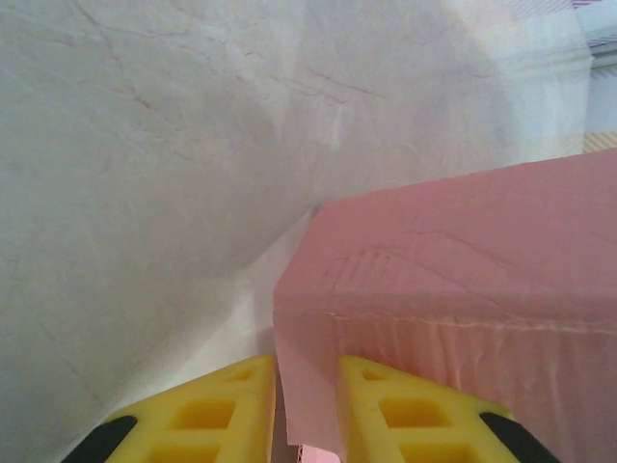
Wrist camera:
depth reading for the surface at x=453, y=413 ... 6.4 cm.
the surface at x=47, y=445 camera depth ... 7.8 cm.
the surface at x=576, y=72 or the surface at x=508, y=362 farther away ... The surface at x=576, y=72.
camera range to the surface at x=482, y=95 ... 24.4 cm.
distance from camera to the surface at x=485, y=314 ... 7.6 cm.
